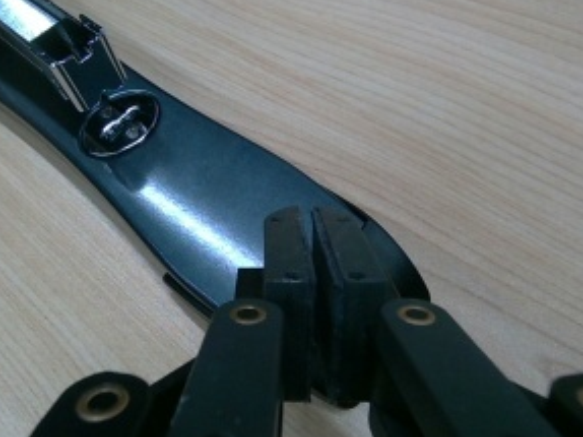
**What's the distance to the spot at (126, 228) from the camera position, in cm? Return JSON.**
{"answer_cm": 14.3}

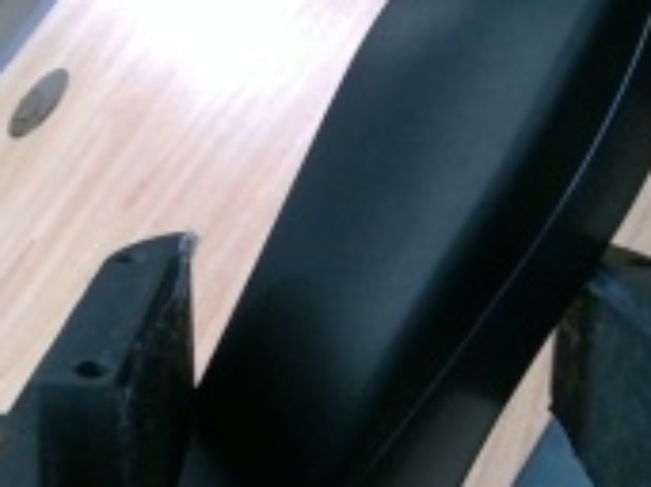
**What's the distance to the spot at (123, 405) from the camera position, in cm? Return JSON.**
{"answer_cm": 7.2}

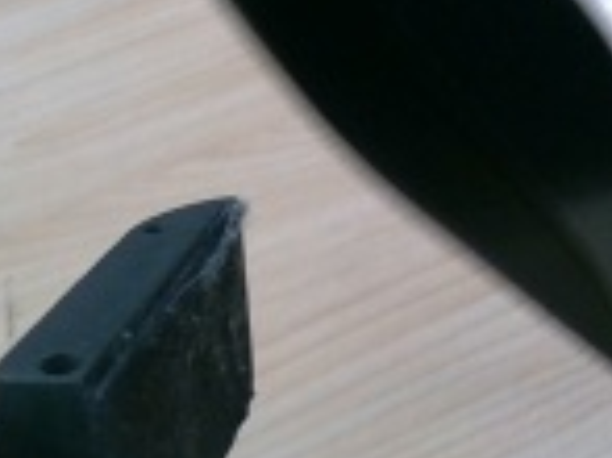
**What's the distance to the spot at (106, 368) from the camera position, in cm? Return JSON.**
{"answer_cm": 7.4}

